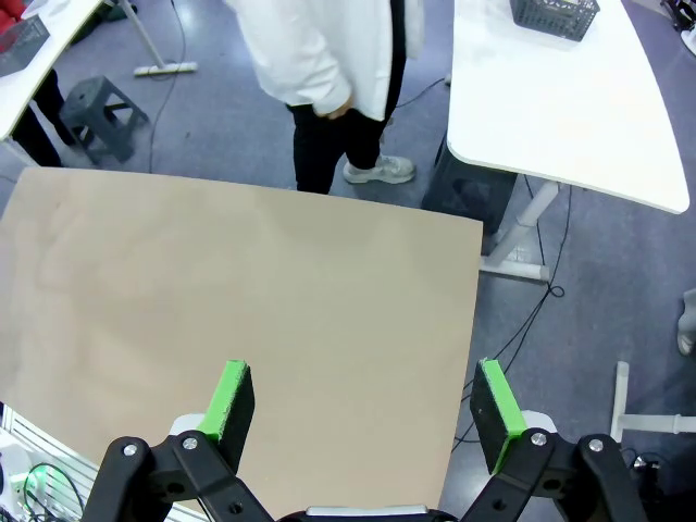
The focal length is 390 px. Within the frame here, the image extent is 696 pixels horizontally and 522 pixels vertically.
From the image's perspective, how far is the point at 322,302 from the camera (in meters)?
0.642

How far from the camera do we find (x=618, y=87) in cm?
76.7

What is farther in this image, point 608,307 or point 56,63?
point 56,63

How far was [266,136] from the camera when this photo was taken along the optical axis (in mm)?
1838

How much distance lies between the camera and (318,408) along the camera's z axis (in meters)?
0.589

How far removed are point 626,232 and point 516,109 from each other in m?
1.263

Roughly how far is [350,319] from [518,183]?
1404mm

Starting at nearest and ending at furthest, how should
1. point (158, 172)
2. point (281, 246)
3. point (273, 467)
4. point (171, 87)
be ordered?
point (273, 467)
point (281, 246)
point (158, 172)
point (171, 87)

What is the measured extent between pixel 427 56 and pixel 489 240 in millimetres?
1130

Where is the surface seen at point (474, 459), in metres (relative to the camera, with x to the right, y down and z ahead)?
(0.475, 0.724, 1.332)

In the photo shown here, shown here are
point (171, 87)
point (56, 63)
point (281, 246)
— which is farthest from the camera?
point (56, 63)

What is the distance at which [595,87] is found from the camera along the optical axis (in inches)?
30.22

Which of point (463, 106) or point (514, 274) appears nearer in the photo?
point (463, 106)

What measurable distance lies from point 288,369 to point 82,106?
1.822 m

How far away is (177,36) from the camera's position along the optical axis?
7.166ft

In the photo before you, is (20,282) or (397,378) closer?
(397,378)

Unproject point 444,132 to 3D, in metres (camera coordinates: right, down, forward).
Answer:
(0.449, -0.658, 1.770)

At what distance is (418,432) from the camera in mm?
566

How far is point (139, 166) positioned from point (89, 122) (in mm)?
384

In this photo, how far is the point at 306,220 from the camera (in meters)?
0.690

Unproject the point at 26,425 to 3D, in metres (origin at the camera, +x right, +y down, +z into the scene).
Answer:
(-0.865, 0.417, 0.729)

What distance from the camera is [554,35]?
2.707ft

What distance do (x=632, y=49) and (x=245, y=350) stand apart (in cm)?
129.9
